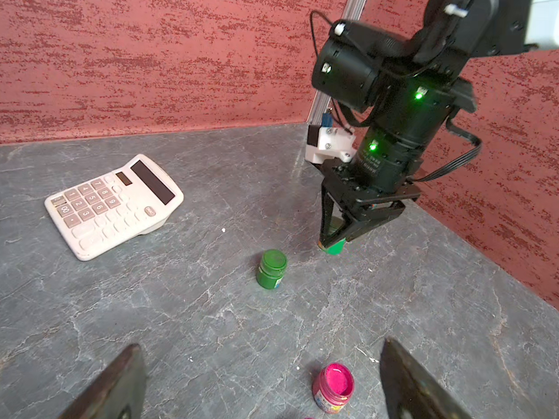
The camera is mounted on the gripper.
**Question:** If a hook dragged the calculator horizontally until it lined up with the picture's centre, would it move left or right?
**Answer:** right

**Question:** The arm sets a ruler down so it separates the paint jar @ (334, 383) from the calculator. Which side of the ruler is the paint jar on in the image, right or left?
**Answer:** right

